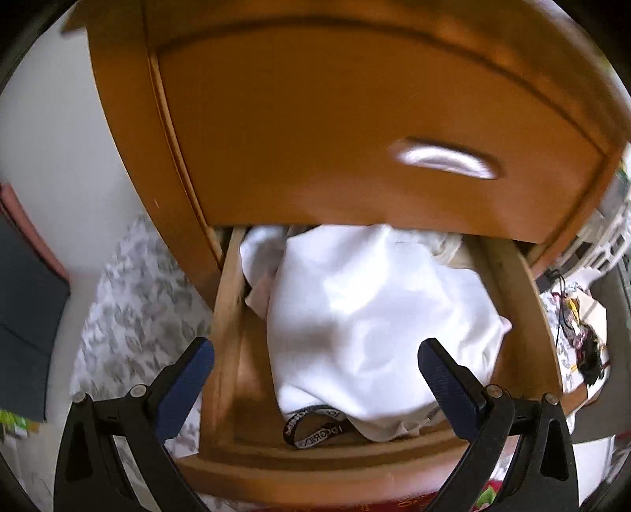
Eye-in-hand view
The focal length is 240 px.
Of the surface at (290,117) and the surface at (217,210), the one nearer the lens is the surface at (290,117).
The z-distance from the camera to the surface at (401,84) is 9.7 cm.
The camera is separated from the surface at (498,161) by 12.8 cm.
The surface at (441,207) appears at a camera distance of 17.3 cm.
